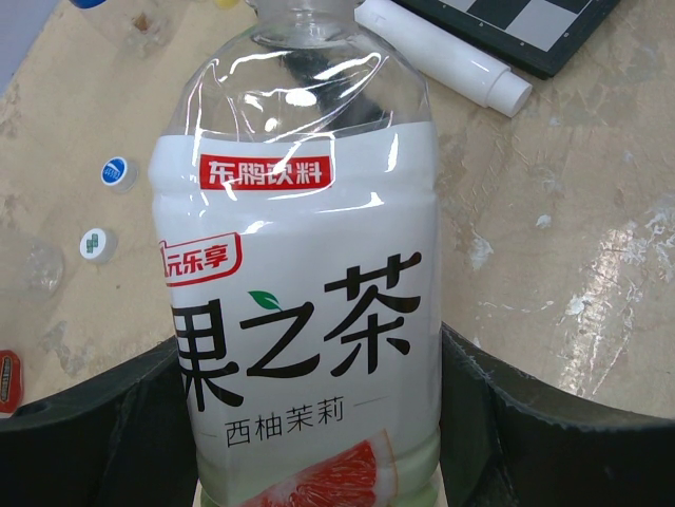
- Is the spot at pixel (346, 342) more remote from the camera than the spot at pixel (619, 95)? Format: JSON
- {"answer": false}
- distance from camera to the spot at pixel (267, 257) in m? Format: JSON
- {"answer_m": 0.085}
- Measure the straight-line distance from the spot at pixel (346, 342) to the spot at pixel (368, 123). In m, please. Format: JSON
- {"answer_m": 0.047}
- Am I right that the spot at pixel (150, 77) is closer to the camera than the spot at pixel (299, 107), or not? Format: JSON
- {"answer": false}
